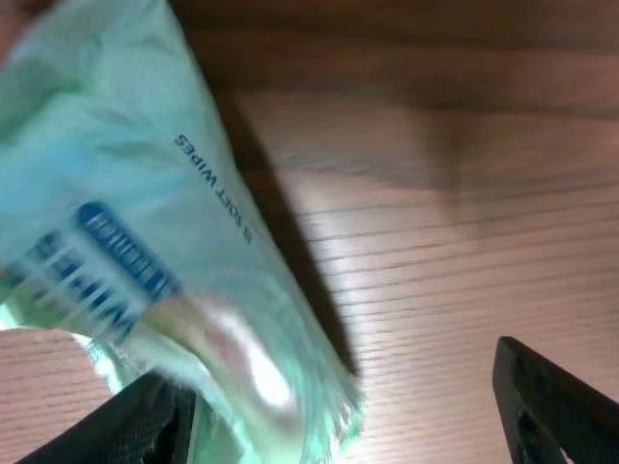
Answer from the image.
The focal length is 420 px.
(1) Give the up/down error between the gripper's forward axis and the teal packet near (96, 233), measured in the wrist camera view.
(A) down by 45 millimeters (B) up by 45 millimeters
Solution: B
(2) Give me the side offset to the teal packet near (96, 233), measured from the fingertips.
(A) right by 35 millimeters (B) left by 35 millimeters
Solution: B
